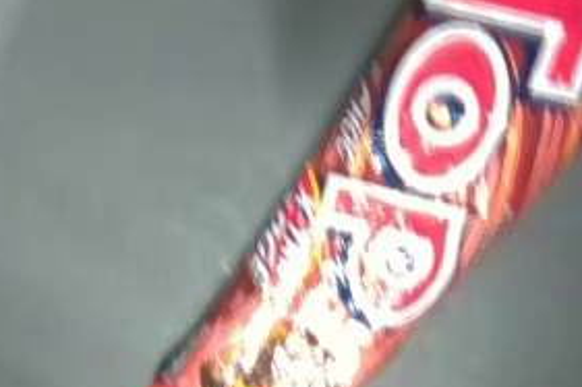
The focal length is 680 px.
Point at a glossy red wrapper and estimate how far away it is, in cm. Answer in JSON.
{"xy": [560, 3], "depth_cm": 12.1}
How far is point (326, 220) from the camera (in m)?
0.15
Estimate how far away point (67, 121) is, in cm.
17.0
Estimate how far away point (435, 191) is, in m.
0.14
